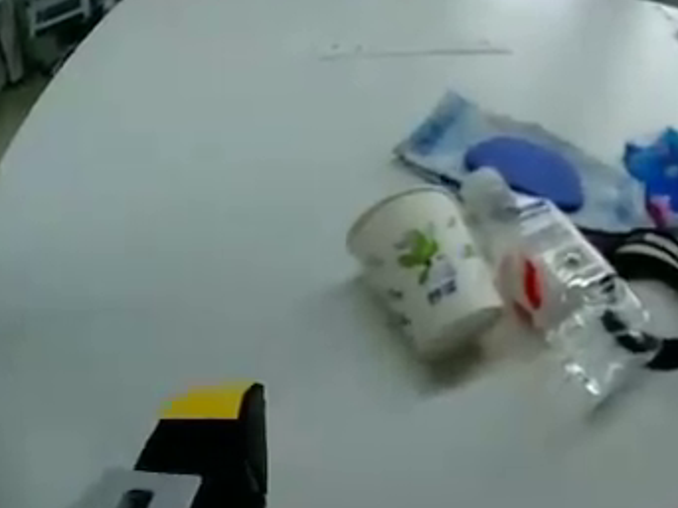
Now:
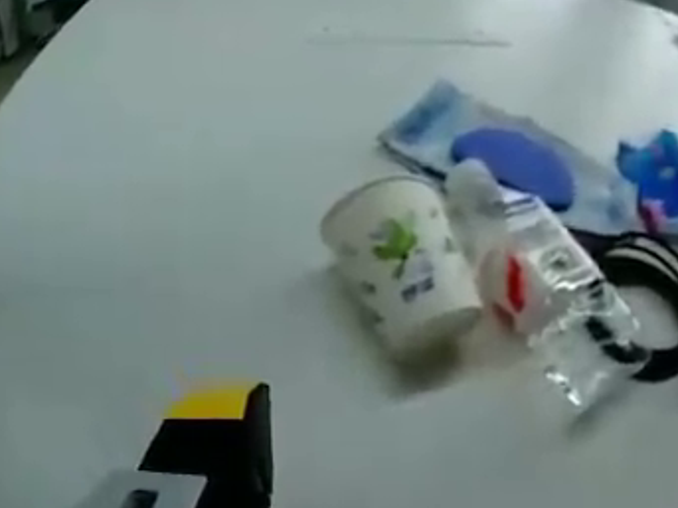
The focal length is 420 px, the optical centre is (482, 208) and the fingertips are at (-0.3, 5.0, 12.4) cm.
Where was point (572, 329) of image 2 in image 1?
[587, 322]
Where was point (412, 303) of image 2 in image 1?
[437, 305]
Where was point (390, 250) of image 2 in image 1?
[414, 257]
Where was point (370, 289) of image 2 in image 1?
[397, 295]
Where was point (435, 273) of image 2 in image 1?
[457, 277]
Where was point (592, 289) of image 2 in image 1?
[603, 284]
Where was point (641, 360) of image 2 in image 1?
[652, 349]
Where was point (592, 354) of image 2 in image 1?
[606, 345]
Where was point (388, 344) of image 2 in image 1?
[416, 345]
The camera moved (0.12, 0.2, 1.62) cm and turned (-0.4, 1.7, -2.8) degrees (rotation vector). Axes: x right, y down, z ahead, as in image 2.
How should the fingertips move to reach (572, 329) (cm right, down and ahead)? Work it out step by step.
Same point in image 1: (587, 322)
Lens distortion: small
Corrected for the turn = (587, 322) rotated by (0.4, -1.7, 2.8) degrees = (568, 323)
Shift in y = 323 - 329 = -6 px, too small to triangulate
Estimated depth ~ 25.0 cm
Right of the camera ~ 5.6 cm
Down from the camera ~ 7.5 cm
From the fingertips = (right, down, depth) - fingertips = (5.6, 7.5, 25.0) - (-0.3, 5.0, 12.4) = (5.9, 2.5, 12.6) cm
Is that point where the fingertips would close? no
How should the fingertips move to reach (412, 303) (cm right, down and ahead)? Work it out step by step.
Same point in image 1: (437, 305)
Lens distortion: small
Corrected for the turn = (437, 305) rotated by (0.4, -1.7, 2.8) degrees = (420, 300)
Shift in x = 420 - 412 = 8 px, too small to triangulate
Estimated depth ~ 18.9 cm
Right of the camera ~ -3.3 cm
Down from the camera ~ 4.4 cm
From the fingertips = (right, down, depth) - fingertips = (-3.3, 4.4, 18.9) - (-0.3, 5.0, 12.4) = (-3.0, -0.6, 6.5) cm
Is that point where the fingertips would close? no
